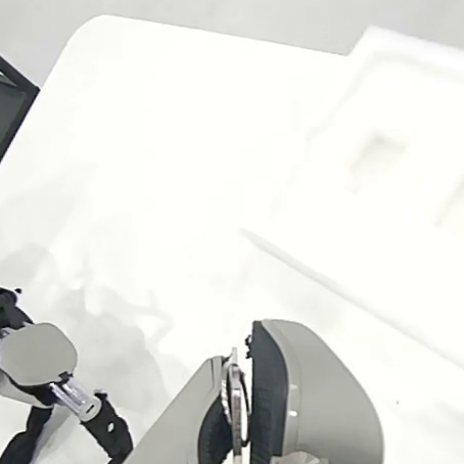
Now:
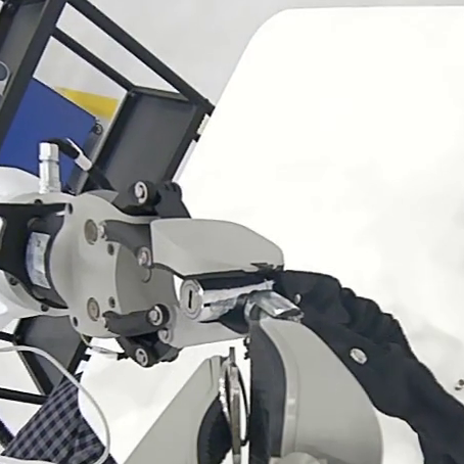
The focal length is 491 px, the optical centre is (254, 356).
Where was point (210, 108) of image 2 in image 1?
[35, 95]
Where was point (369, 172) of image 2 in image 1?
[173, 182]
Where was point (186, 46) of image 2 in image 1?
[25, 23]
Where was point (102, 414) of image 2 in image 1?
out of view
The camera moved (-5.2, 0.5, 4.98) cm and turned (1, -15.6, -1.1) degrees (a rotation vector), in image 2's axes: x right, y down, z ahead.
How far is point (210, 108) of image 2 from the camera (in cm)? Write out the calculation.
In image 1: (35, 95)
Lens distortion: too large to triangulate
Depth by eye ≈ 106.1 cm
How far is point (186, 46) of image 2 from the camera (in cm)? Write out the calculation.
In image 1: (25, 23)
Lens distortion: too large to triangulate
Depth by eye ≈ 186.1 cm
